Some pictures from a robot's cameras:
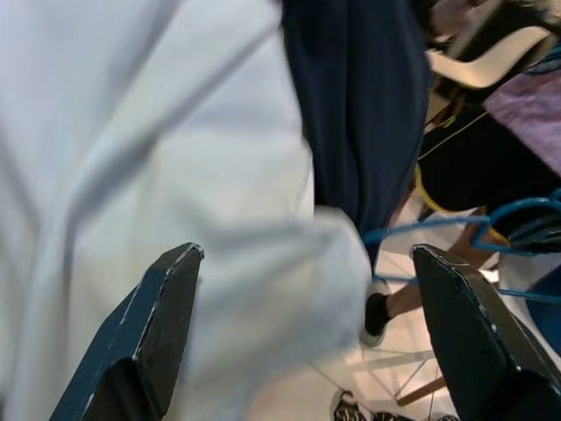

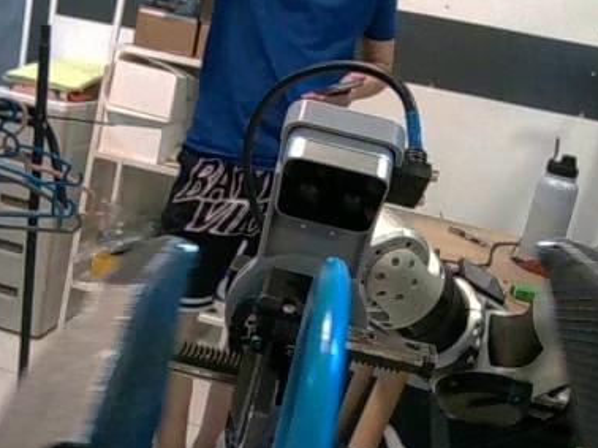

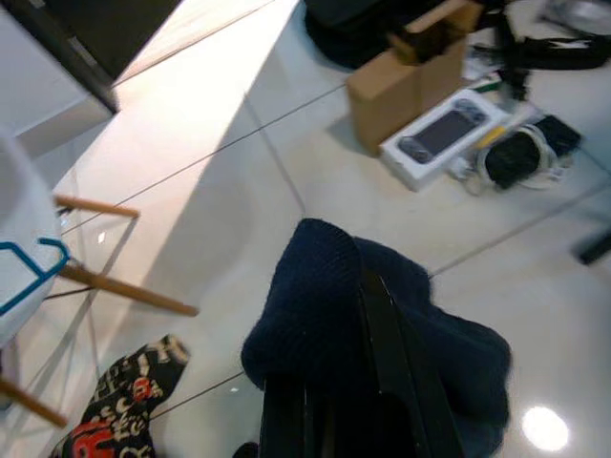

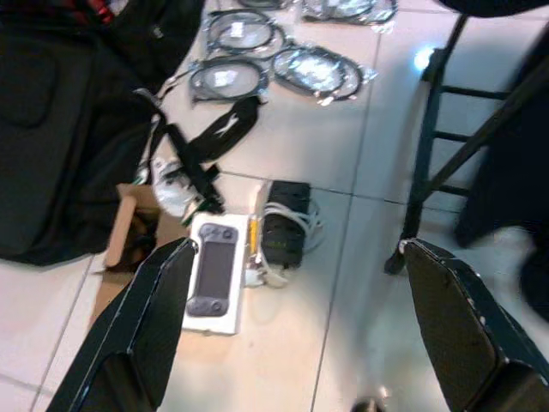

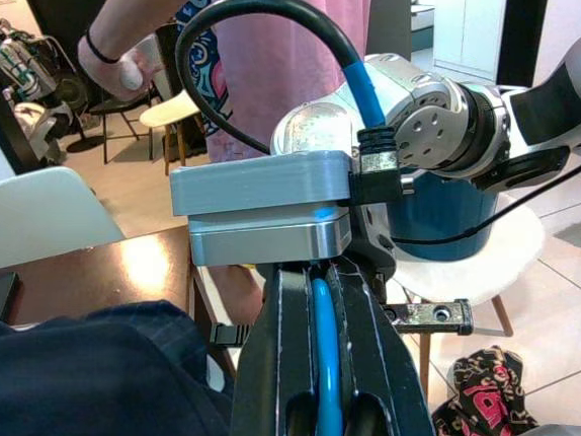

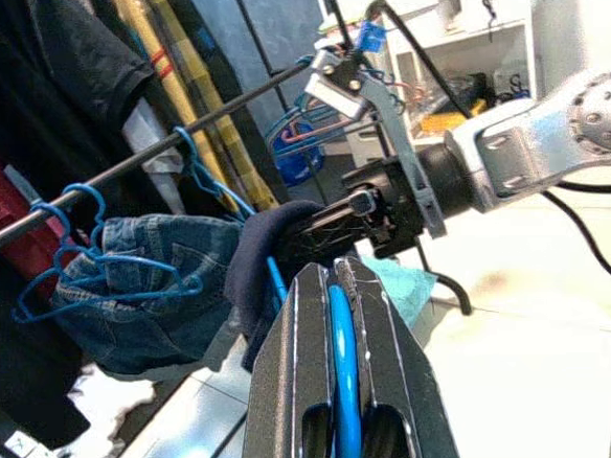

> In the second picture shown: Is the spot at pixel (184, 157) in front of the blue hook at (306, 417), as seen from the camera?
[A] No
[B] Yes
A
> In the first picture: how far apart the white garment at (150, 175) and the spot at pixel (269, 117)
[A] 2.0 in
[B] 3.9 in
A
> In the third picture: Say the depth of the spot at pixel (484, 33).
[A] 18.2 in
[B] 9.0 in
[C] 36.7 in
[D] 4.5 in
C
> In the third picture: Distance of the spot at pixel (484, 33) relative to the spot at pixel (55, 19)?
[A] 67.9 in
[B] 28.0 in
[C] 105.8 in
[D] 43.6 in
D
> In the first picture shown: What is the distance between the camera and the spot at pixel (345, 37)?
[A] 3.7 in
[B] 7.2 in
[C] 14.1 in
B
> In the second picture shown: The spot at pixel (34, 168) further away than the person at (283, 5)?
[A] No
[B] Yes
A
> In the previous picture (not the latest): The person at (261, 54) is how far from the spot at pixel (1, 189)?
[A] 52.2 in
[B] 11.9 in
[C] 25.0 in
C
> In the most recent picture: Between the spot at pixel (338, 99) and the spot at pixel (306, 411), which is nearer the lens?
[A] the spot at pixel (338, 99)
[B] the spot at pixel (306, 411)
B
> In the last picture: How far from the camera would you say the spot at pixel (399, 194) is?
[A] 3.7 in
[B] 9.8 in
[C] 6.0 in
B
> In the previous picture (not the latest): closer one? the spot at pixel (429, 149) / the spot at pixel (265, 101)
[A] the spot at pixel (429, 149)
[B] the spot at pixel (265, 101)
A
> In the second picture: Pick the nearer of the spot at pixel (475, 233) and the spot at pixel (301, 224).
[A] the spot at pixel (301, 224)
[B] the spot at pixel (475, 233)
A
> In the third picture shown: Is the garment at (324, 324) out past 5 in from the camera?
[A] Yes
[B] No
B
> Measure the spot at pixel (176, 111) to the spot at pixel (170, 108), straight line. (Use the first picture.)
0.1 in
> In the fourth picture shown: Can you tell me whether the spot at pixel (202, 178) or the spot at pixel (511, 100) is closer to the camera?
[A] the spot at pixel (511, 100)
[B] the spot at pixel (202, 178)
A
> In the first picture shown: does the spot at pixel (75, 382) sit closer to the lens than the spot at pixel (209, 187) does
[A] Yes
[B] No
A
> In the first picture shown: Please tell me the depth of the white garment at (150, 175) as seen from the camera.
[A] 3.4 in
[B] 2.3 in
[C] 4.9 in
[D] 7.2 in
C
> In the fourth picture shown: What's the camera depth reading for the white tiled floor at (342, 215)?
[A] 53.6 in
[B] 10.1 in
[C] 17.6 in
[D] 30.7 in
D
